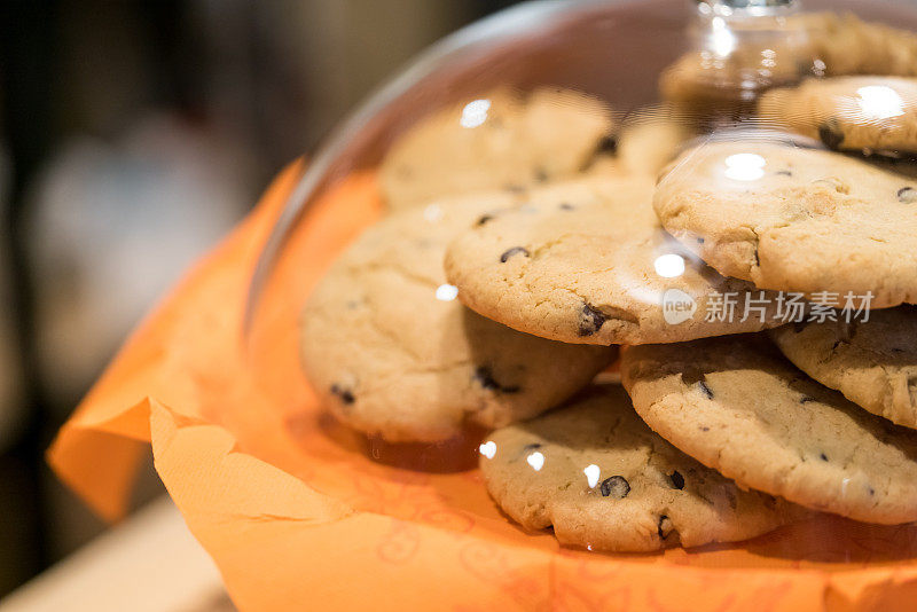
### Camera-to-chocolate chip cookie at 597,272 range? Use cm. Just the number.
31.8

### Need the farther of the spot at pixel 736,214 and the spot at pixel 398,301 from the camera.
spot at pixel 398,301

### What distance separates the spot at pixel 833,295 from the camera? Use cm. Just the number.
29.4

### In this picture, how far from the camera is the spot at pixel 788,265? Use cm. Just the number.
29.2

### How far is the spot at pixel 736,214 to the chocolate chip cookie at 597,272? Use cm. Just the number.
3.7

